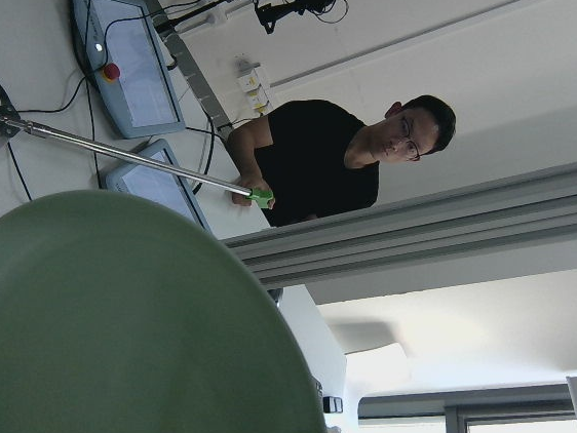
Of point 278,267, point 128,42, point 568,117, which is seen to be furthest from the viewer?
point 568,117

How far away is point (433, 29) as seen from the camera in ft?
7.125

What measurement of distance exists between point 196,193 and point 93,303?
3.006 ft

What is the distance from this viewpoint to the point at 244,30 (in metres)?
2.347

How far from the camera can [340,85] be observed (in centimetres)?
242.7

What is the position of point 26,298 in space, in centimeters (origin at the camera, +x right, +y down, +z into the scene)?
(-10.6, 3.3, 19.4)

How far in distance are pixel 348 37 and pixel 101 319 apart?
2.292 meters

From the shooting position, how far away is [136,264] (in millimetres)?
199

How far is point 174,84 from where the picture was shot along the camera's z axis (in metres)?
1.115

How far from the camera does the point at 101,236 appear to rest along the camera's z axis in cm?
19.6

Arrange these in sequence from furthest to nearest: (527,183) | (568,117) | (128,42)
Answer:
1. (568,117)
2. (128,42)
3. (527,183)

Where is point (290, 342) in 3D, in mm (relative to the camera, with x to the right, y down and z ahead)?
(1, 49, 186)

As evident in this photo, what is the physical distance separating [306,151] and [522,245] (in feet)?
3.908

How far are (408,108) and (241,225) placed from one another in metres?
0.644

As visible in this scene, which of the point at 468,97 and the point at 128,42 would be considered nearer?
the point at 128,42

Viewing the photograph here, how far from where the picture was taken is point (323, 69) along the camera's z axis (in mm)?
2397

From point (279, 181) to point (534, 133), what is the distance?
58.53 inches

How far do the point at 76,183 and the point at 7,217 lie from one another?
0.682 metres

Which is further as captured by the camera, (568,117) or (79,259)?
(568,117)

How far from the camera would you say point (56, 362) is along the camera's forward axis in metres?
0.197

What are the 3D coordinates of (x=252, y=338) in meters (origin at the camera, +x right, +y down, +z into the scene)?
(-0.014, 0.048, 0.191)

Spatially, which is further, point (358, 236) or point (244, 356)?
point (358, 236)

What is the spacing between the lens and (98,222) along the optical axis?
0.193 metres
